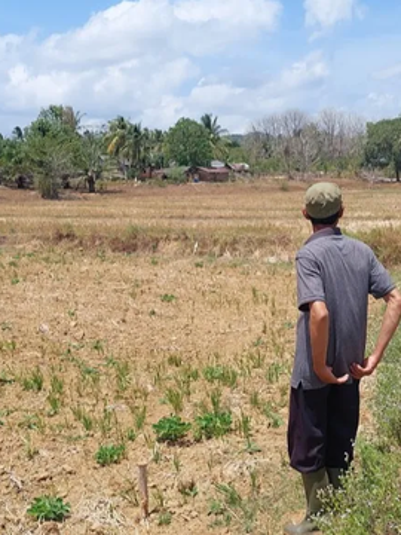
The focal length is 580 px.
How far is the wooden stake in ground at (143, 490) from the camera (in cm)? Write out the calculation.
Edges: (142, 463), (145, 518)
True size ≈ 35.7 cm
Apparent size = √((145 − 142)² + (518 − 463)²) = 55 px
Depth = focal length × true size ÷ apparent size = 580 × 35.7 ÷ 55 = 376.5 cm
